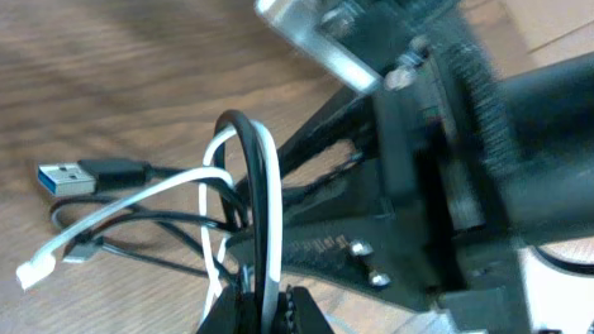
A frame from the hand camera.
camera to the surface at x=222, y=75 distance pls 0.372 meters
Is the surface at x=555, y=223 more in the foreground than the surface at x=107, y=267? Yes
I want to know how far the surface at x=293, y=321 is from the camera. 0.079 meters
